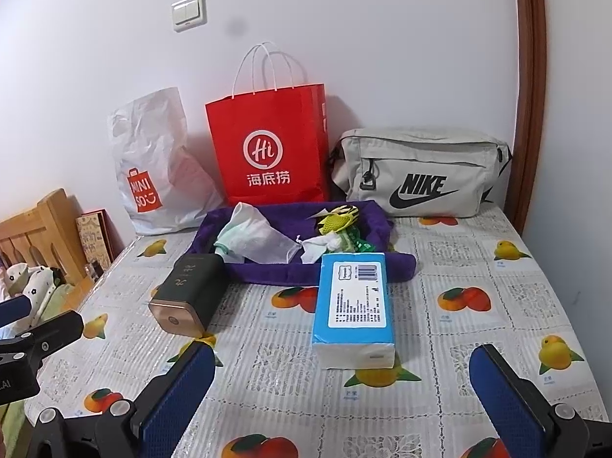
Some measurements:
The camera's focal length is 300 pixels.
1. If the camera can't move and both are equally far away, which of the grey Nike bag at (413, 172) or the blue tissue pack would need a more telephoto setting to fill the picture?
the blue tissue pack
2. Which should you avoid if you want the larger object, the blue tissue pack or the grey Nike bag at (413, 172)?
the blue tissue pack
